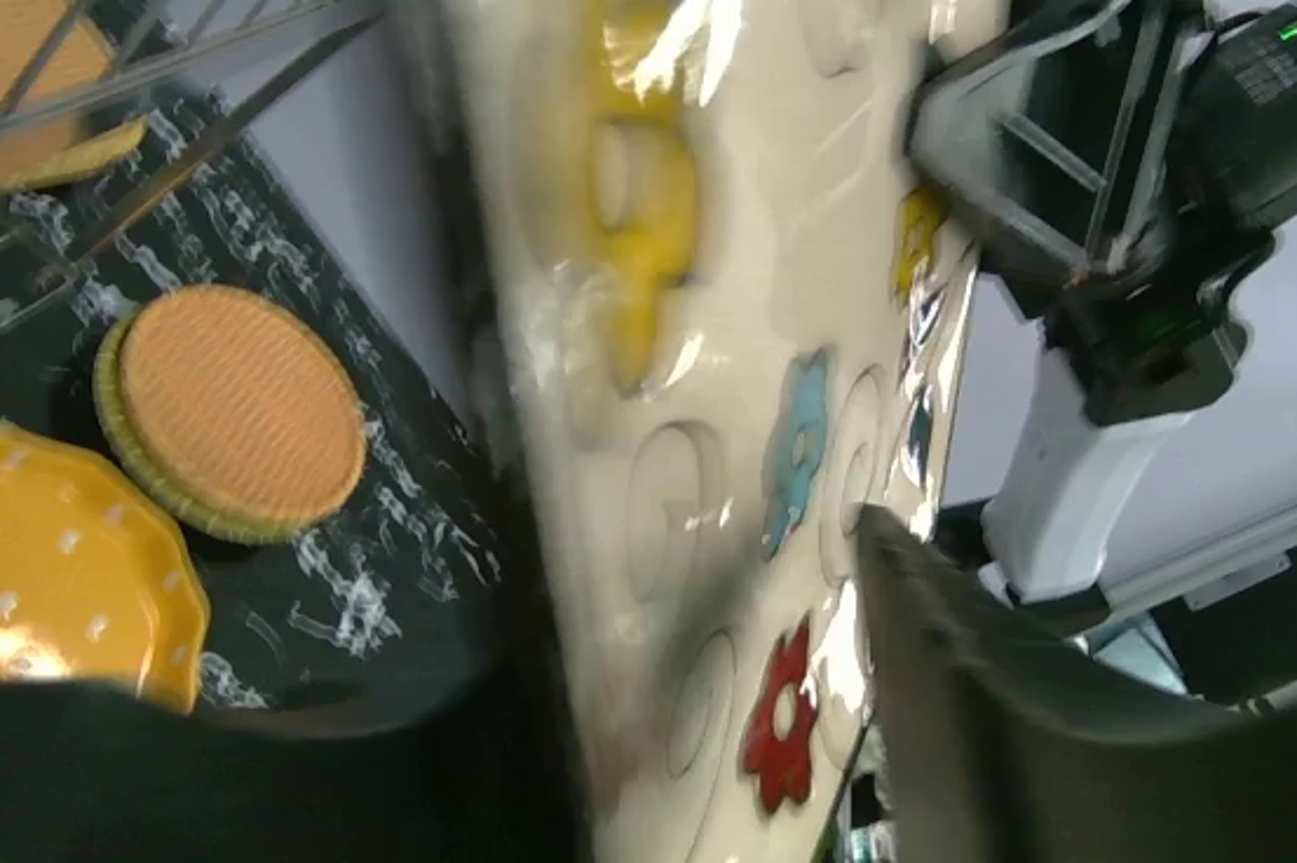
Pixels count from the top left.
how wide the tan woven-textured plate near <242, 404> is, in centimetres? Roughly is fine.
18 cm
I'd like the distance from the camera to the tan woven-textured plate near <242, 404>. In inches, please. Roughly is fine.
25 in
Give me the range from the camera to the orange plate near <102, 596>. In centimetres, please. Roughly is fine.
47 cm
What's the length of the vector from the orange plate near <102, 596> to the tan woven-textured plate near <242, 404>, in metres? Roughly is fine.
0.19 m
